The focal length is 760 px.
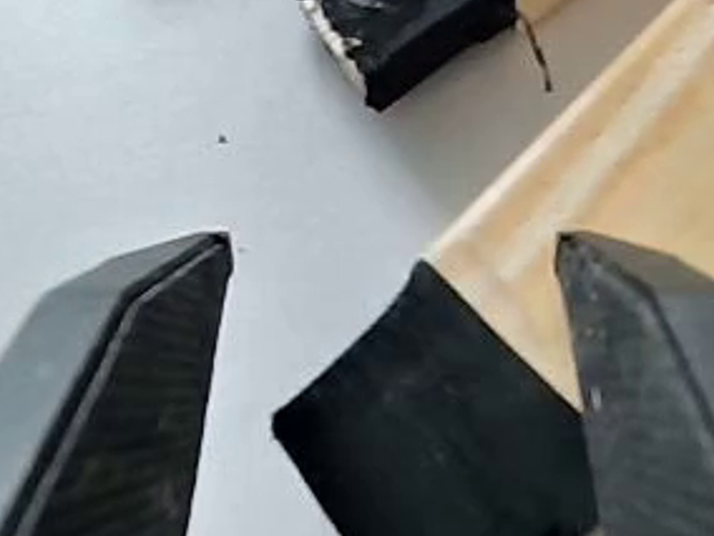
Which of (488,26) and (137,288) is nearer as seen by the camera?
(137,288)

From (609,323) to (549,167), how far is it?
0.123 feet

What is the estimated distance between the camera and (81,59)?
14.0 cm

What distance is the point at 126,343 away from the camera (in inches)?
2.87

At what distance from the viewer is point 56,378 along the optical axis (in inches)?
2.67

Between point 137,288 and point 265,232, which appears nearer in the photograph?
point 137,288

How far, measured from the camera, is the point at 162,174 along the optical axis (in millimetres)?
131

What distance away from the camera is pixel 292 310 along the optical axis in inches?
4.71

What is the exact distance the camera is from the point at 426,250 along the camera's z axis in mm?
119

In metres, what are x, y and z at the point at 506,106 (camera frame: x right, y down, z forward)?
(0.025, -0.027, 0.125)

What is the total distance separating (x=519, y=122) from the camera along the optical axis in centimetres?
12.4

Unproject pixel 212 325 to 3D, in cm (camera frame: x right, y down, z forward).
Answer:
(-1.7, 0.7, 9.3)

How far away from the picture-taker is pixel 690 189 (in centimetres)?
10.6

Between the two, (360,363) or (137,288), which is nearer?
(137,288)

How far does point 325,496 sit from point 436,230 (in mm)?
43

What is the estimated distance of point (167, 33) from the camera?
0.140 metres

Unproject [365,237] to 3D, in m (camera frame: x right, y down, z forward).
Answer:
(0.001, -0.005, 0.122)

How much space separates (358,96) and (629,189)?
0.049m

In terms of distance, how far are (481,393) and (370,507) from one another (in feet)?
0.066

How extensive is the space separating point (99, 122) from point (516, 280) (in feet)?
0.255
